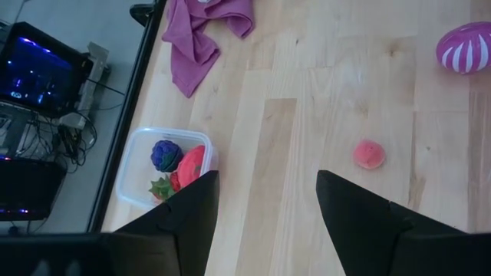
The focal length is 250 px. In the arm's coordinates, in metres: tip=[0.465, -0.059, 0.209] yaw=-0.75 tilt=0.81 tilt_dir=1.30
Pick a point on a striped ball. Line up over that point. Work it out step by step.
Striped ball: pixel (464, 45)
Where the gripper would land: (335, 212)
Gap right in the picture ≈ 0.139 m
Gap up in the picture ≈ 0.142 m
Picture right, in the arm's axes = (cos(yaw), sin(yaw)) = (cos(-0.75), sin(-0.75)) = (0.732, -0.682)
Picture up, in the arm's axes = (-sin(yaw), cos(yaw)) = (0.682, 0.732)
Move = gap right × picture right + gap up × picture up = 0.139 × (0.732, -0.682) + 0.142 × (0.682, 0.732) = (0.199, 0.009) m
Goal = tip + move = (0.465, -0.059) + (0.199, 0.009) = (0.664, -0.050) m
Distance to move = √(0.199² + 0.009²) = 0.199 m
Lined up before moving (within 0.02 m)? 0.199 ≥ 0.02, so no
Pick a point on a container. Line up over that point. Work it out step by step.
Container: pixel (139, 172)
Where the gripper would land: (335, 212)
Gap right in the picture ≈ -0.313 m
Gap up in the picture ≈ 0.073 m
Picture right, in the arm's axes = (cos(yaw), sin(yaw)) = (cos(-0.75), sin(-0.75)) = (0.732, -0.682)
Picture up, in the arm's axes = (-sin(yaw), cos(yaw)) = (0.682, 0.732)
Move = gap right × picture right + gap up × picture up = -0.313 × (0.732, -0.682) + 0.073 × (0.682, 0.732) = (-0.179, 0.267) m
Goal = tip + move = (0.465, -0.059) + (-0.179, 0.267) = (0.286, 0.208) m
Distance to move = √((-0.179)² + 0.267²) = 0.321 m
Lined up before moving (within 0.02 m)? 0.321 ≥ 0.02, so no
